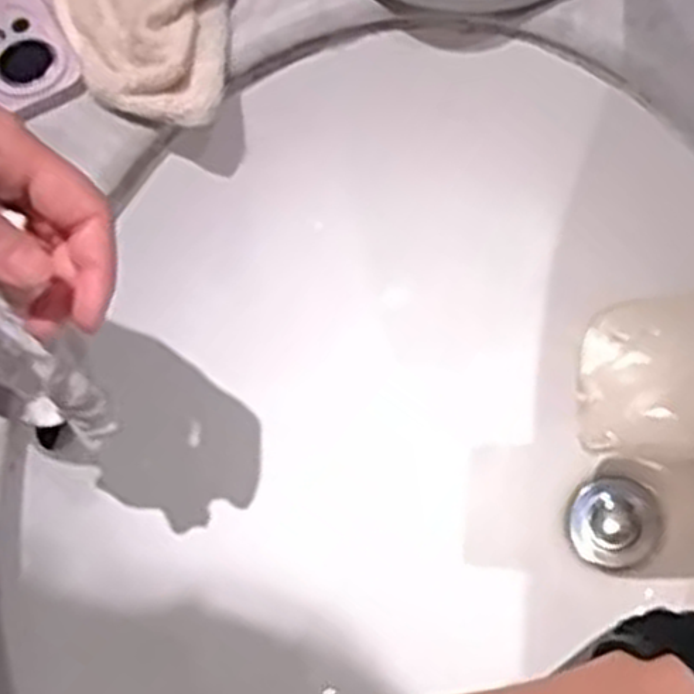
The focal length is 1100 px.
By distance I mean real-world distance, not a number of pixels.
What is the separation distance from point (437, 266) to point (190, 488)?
196 mm

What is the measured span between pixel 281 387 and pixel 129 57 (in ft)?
0.657

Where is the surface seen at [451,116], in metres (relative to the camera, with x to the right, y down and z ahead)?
(0.063, -0.139, 0.663)

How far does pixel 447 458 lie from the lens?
648 mm

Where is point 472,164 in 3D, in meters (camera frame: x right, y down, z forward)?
(0.076, -0.111, 0.666)

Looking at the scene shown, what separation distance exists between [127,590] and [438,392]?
0.209m

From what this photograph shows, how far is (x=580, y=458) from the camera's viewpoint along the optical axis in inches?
25.27

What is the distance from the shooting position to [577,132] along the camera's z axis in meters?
0.650

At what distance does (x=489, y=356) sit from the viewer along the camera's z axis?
2.172 feet

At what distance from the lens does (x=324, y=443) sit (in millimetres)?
647

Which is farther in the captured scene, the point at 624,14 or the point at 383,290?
the point at 383,290

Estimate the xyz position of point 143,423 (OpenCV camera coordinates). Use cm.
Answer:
(-10.8, 4.1, 61.0)

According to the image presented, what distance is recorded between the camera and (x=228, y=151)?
62.1 centimetres

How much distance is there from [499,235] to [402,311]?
0.075 meters

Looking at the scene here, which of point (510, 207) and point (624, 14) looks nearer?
point (624, 14)

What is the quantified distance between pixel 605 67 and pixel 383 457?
254mm

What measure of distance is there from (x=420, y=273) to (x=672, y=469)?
0.628ft

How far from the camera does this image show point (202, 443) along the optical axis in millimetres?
625

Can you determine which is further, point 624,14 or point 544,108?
point 544,108

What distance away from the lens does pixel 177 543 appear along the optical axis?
1.976 ft

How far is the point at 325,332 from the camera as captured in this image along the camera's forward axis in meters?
0.664
